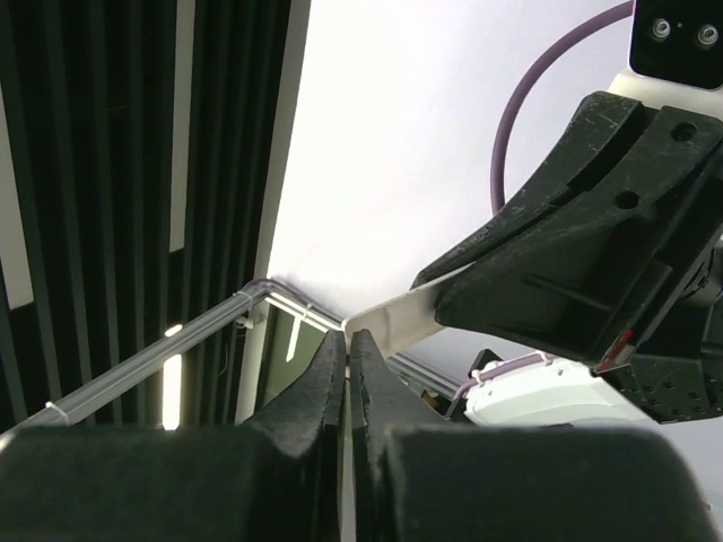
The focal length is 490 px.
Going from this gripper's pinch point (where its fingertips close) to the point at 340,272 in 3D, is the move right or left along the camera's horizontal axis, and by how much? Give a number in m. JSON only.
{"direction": "left", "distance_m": 0.037}

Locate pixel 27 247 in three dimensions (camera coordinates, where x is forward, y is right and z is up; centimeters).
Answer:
(171.7, -119.8, 8.3)

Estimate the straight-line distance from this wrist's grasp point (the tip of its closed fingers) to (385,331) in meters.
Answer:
0.014

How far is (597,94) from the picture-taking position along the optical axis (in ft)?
0.659

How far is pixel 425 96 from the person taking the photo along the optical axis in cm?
73.6

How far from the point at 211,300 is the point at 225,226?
0.496 metres

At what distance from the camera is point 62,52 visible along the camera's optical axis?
5.038 ft

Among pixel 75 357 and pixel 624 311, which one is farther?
pixel 75 357

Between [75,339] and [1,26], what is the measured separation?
1282 millimetres

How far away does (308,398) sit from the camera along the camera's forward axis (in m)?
0.089

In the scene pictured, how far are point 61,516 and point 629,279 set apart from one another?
0.198 m

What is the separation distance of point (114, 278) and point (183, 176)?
0.559 meters

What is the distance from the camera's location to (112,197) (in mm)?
2014

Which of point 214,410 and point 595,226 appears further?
point 214,410

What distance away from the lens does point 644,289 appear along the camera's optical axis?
18.9 cm

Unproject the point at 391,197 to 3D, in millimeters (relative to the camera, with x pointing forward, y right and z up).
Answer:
(830, 50, 125)

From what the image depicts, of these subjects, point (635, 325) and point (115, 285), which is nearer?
point (635, 325)

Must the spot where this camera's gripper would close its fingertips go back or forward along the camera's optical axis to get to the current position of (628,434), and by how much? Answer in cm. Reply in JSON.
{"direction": "back", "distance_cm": 11.5}

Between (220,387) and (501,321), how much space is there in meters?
3.625

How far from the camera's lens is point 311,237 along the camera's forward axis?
3.120 feet

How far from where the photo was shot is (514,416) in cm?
44.7

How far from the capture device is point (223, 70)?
7.015 feet

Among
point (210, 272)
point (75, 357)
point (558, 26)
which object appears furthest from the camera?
point (210, 272)

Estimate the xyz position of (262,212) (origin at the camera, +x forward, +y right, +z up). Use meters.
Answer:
(2.891, -0.586, 0.343)

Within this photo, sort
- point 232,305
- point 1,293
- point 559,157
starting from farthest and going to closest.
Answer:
point 1,293
point 232,305
point 559,157

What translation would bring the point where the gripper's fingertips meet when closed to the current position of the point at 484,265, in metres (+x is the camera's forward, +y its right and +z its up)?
(0.014, 0.044, 0.022)
